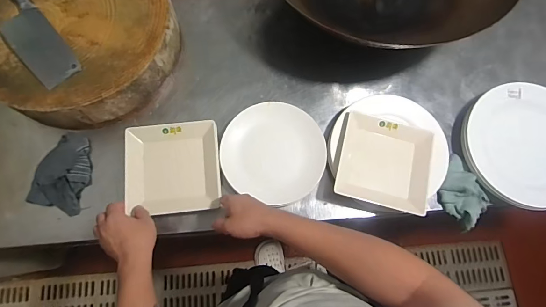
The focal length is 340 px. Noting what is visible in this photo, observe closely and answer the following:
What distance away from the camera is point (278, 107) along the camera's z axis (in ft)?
2.46

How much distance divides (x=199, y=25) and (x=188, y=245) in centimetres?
152.1

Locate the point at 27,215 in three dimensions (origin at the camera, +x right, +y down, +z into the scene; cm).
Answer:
(-50.8, 12.9, 69.7)

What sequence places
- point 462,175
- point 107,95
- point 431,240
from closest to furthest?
point 107,95 → point 462,175 → point 431,240

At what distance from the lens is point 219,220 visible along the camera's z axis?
58.5cm

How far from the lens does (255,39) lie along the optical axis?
2.718ft

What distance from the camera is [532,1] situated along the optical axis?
2.944 feet

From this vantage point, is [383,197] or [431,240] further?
[431,240]

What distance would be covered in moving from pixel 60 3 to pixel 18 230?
1.583 feet

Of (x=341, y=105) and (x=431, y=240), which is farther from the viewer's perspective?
(x=431, y=240)

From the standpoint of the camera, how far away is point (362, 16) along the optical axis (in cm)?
84.0

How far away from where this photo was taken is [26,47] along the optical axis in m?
0.69

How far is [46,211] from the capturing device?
70.5 centimetres

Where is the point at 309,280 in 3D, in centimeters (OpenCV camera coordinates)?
(5.7, 19.7, 52.4)

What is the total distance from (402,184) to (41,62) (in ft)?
2.54

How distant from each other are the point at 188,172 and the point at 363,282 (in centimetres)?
41.5

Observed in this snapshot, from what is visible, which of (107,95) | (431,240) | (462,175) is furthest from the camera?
(431,240)

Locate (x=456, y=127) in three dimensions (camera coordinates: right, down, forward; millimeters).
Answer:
(429, -62, 788)

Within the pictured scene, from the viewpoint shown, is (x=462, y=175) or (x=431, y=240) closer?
(x=462, y=175)

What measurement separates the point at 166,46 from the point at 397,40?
512 mm

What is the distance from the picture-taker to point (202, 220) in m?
0.70

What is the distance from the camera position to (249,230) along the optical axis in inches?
21.46

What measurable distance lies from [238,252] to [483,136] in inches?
61.70
